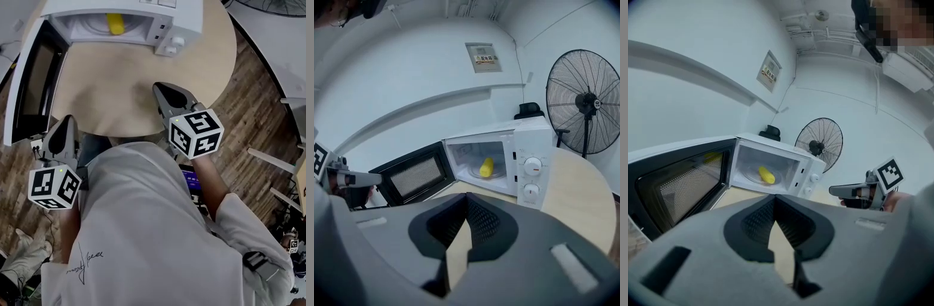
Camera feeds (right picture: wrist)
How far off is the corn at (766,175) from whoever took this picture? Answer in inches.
roughly 17.4in
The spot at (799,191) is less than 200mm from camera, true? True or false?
false
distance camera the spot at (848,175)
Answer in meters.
roughly 1.370m
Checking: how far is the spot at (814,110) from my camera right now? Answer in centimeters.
roughly 156.5cm
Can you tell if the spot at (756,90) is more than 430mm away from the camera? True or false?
true
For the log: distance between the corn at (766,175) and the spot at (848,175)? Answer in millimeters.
roughly 1574mm
